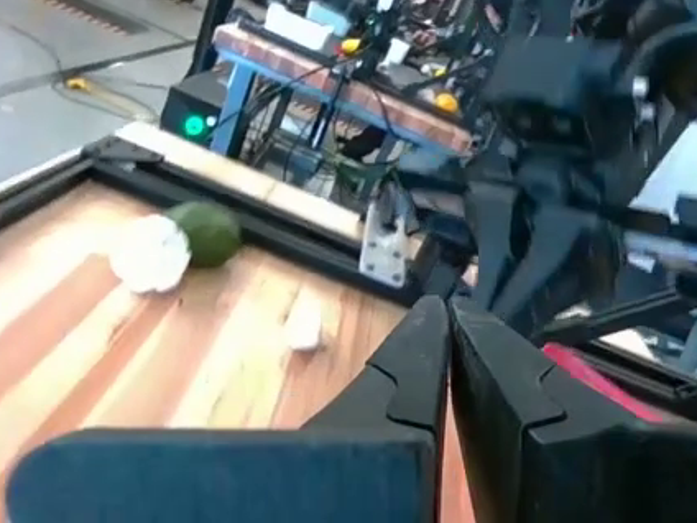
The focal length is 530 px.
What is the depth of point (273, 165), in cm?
255.2
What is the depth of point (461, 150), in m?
1.57
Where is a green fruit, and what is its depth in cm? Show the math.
Position in the image: (204, 219)
Opposite edges: (193, 203), (224, 262)
Apparent size = √((224 − 193)² + (262 − 203)²) = 67 px
Physical size ≈ 5.9 cm
Distance = focal length × physical size / apparent size = 530 × 5.9 / 67 = 46.7 cm
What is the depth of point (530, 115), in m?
0.24
